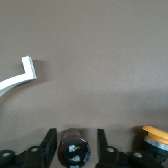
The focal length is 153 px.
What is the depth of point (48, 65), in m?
0.185
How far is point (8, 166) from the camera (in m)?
0.103
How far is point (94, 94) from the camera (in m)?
0.187
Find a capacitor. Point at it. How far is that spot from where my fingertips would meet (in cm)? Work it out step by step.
Where the fingertips would meet: pixel (76, 142), depth ≈ 16.4 cm
Capacitor: pixel (73, 154), depth ≈ 13.3 cm
Forward = object depth − fingertip depth = 13.3 − 16.4 = -3.1 cm
Right of the fingertips ≈ 0.0 cm
Down from the fingertips ≈ -0.1 cm
Distance = √(forward² + right² + down²) = √((-3.1)² + 0.0² + (-0.1)²) = 3.1 cm
